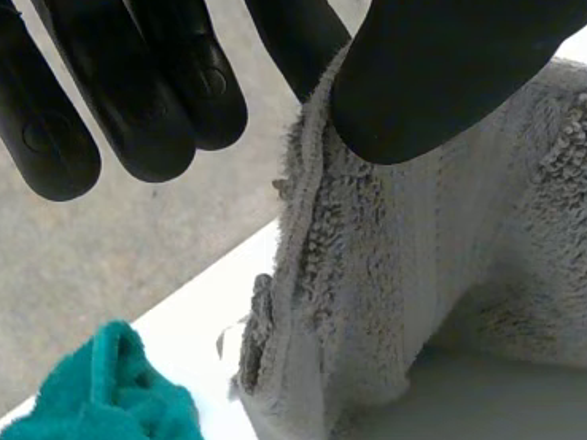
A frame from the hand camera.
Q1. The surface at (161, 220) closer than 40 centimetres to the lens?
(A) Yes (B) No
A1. (B) No

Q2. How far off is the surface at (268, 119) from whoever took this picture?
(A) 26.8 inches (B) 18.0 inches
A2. (A) 26.8 inches

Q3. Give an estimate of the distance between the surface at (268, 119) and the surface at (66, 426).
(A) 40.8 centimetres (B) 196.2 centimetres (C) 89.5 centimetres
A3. (A) 40.8 centimetres

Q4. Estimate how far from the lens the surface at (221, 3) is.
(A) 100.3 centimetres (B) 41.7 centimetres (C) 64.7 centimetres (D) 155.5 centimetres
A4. (C) 64.7 centimetres

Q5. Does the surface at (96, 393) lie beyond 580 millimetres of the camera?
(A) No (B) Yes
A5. (A) No

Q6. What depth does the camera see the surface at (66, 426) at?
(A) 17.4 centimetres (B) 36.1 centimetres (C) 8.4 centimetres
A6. (B) 36.1 centimetres

